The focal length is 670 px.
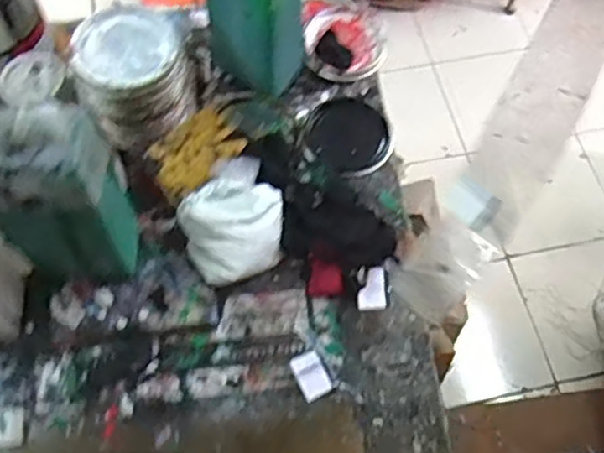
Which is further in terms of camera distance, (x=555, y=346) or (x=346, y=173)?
(x=555, y=346)

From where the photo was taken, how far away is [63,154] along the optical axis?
1.629 feet

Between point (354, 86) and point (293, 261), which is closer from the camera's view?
point (293, 261)

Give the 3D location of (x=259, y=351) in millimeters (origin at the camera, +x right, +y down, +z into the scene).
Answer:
(-41, 120, 656)

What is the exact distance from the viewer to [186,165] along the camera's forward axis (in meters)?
0.70

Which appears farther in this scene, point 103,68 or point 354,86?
point 354,86

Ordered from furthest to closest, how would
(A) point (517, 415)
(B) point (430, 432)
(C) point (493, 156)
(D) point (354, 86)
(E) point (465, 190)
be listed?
(A) point (517, 415) > (D) point (354, 86) > (B) point (430, 432) > (E) point (465, 190) > (C) point (493, 156)

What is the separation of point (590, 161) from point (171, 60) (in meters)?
1.36

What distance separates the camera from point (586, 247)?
1621 millimetres

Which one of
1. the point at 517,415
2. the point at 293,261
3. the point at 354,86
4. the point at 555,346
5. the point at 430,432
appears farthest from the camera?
the point at 555,346

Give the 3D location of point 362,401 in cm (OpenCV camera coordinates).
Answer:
(5.7, 16.3, 63.3)

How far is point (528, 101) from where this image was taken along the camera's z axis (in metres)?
0.35

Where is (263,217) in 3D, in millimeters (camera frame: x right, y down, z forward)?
(-38, -9, 674)

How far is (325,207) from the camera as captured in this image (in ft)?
2.33

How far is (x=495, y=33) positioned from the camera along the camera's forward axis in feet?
6.17

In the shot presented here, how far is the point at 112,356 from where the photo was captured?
65.2 centimetres

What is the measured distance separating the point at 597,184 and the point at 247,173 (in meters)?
1.29

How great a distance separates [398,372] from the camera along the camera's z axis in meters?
0.65

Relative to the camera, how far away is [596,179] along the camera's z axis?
1.68m

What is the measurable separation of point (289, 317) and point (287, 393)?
0.07 metres

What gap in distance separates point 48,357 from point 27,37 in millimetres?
331

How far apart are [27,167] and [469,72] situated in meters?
1.54

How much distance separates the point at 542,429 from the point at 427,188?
75.3 centimetres
